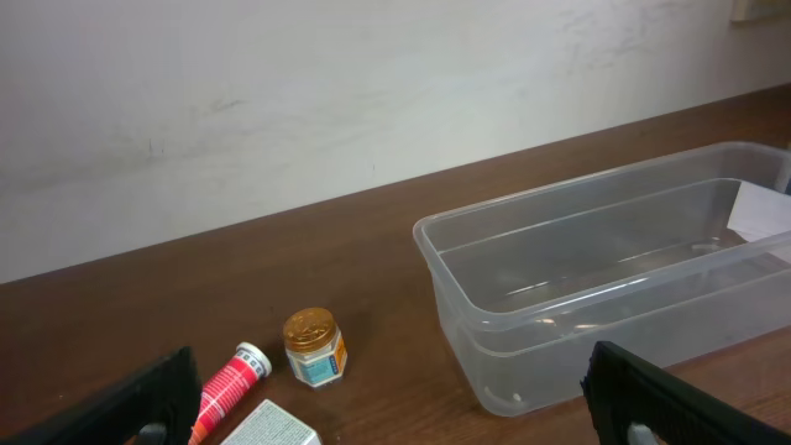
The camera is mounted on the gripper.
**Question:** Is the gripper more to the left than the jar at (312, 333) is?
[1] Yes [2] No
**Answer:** [2]

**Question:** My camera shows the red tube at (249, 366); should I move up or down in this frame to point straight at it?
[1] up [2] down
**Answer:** [2]

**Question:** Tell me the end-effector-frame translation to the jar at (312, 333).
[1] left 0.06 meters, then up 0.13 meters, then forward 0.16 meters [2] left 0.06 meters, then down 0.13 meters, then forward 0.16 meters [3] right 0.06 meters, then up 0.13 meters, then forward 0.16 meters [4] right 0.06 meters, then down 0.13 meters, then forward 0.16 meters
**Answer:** [2]

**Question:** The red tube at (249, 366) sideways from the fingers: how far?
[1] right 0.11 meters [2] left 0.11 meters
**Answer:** [2]

